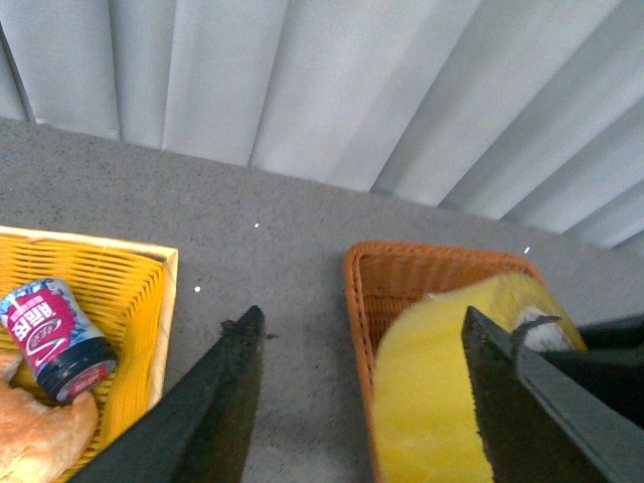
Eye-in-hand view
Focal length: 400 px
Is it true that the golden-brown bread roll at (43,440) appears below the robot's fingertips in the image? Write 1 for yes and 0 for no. 1.
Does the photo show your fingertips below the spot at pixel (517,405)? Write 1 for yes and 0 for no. 0.
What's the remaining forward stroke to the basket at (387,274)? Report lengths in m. 0.280 m.
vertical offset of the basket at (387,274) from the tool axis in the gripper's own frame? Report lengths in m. Down: 0.173 m.
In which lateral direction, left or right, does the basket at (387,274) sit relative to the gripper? Right.
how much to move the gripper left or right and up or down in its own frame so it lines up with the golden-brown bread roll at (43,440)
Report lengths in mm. Left: 181 mm, down: 157 mm.
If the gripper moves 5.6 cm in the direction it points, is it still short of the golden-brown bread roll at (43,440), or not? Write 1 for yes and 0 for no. 1
